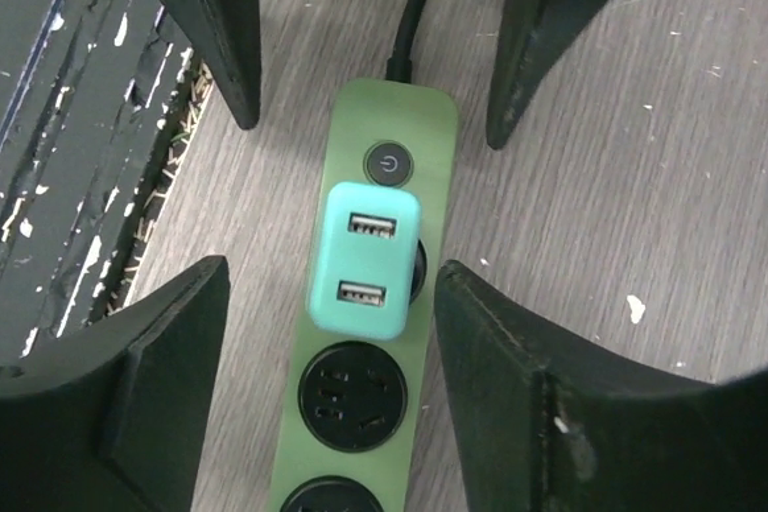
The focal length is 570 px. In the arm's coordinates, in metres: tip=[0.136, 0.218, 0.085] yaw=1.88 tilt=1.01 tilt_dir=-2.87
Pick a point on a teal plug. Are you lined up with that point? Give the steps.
Teal plug: at (359, 300)
Spot straight below the gripper: (327, 271)
Error right in the picture ≈ 0.008 m
Error up in the picture ≈ -0.007 m
Picture right, in the arm's axes = (cos(yaw), sin(yaw)) = (cos(1.88), sin(1.88)) = (-0.304, 0.953)
Picture up, in the arm's axes = (-sin(yaw), cos(yaw)) = (-0.953, -0.304)
Move = error right · picture right + error up · picture up = 0.008 · (-0.304, 0.953) + (-0.007) · (-0.953, -0.304) = (0.004, 0.010) m
Target = tip + move = (0.136, 0.218) + (0.004, 0.010) = (0.140, 0.228) m
Distance to move = √(0.004² + 0.010²) = 0.011 m
Lined up (within 0.02 m)? 0.011 < 0.02, so yes
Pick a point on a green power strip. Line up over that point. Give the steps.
Green power strip: at (393, 119)
Spot straight below the gripper: (327, 271)
Error right in the picture ≈ 0.026 m
Error up in the picture ≈ 0.055 m
Picture right, in the arm's axes = (cos(yaw), sin(yaw)) = (cos(1.88), sin(1.88)) = (-0.304, 0.953)
Picture up, in the arm's axes = (-sin(yaw), cos(yaw)) = (-0.953, -0.304)
Move = error right · picture right + error up · picture up = 0.026 · (-0.304, 0.953) + 0.055 · (-0.953, -0.304) = (-0.060, 0.008) m
Target = tip + move = (0.136, 0.218) + (-0.060, 0.008) = (0.076, 0.226) m
Distance to move = √((-0.060)² + 0.008²) = 0.061 m
Lined up before the move (within 0.02 m)? 0.061 ≥ 0.02, so no
